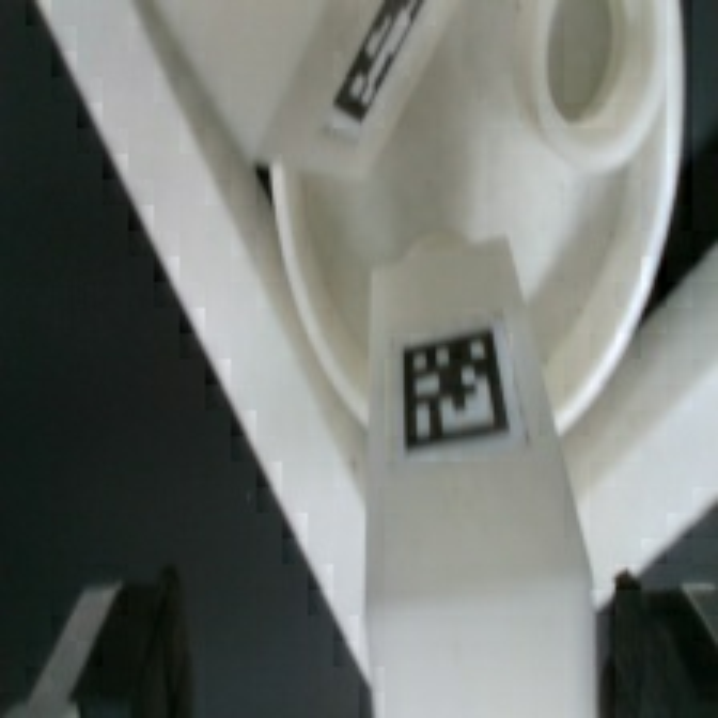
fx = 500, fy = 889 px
In this picture, how far from the camera is the spot at pixel (363,222)?
Answer:
6.1 in or so.
Is it the case that the spot at pixel (453,565) lies farther from the camera than the spot at pixel (591,245)? Return a boolean.
Answer:
false
Which is farther out, the spot at pixel (72,655) or the spot at pixel (133,357)?
Answer:
The spot at pixel (133,357) is further away.
Check whether the distance from the camera to the spot at pixel (283,450) exceeds 10 in. Return a boolean.
Answer:
false
Estimate depth: the spot at pixel (443,187).
Answer:
Close to 6.0 in.
